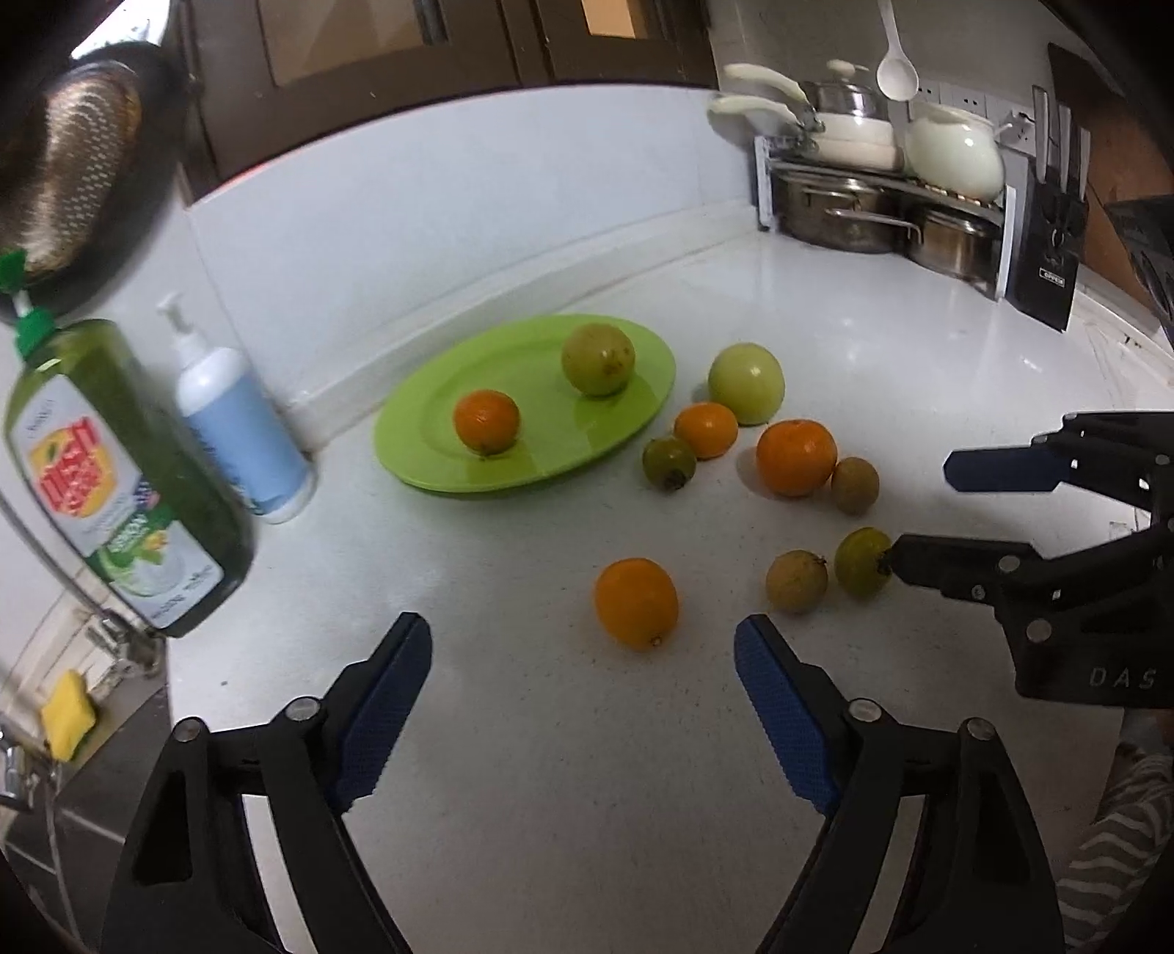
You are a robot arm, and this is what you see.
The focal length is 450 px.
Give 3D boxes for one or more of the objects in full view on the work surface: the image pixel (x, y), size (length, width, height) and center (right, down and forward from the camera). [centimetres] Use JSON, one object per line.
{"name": "small green fruit", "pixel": [668, 463], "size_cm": [2.7, 2.1, 2.4], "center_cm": [4.3, -0.3, 23.3]}

